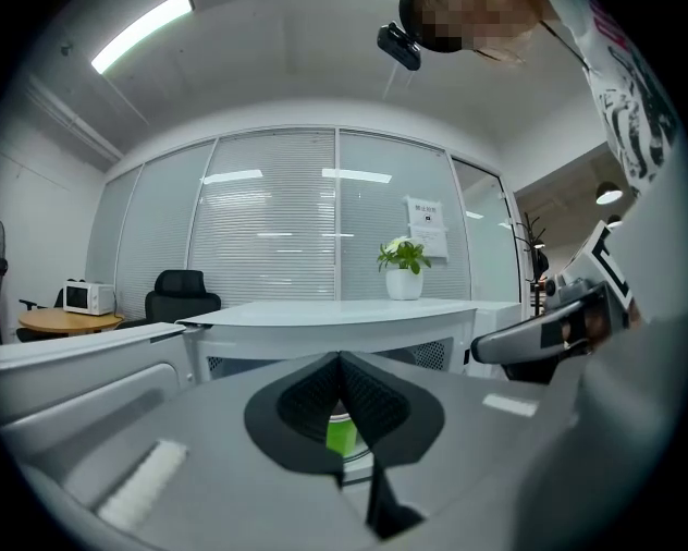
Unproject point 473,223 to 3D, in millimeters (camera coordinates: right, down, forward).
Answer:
(1272, -502, 1339)

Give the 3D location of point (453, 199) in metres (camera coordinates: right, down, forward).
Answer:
(1.007, -0.688, 1.266)

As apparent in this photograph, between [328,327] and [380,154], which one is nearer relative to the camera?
[328,327]

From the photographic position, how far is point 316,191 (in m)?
1.081

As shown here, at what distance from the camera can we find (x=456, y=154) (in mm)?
1349

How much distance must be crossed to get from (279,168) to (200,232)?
75.7 cm

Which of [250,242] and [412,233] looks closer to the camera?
[250,242]

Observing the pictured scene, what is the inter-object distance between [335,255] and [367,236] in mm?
259

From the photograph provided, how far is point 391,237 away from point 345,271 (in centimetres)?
41.6

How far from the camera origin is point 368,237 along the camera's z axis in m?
1.106

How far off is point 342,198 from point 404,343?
112.8 cm

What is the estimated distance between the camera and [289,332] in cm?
13.8

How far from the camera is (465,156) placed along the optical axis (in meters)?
1.373

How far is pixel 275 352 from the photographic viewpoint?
5.30 inches

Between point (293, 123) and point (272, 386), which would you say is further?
point (293, 123)

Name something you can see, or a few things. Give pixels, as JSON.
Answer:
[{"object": "cup", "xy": [341, 436]}]

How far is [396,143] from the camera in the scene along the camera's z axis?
1239 millimetres

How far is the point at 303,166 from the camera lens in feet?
3.567
